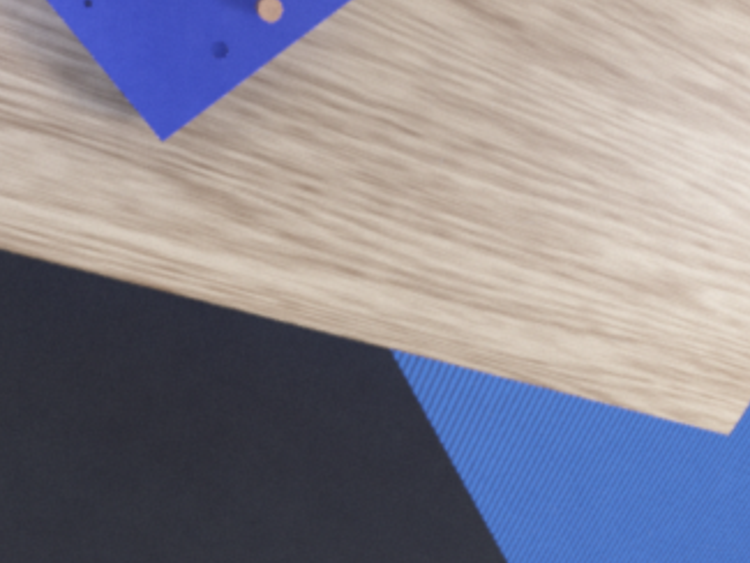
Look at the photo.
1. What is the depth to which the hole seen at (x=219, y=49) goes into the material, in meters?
0.004
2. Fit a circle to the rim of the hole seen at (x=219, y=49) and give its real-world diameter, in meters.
0.009
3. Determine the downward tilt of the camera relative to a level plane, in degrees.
63
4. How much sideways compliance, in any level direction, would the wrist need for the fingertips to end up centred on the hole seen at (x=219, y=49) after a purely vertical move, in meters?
0.042
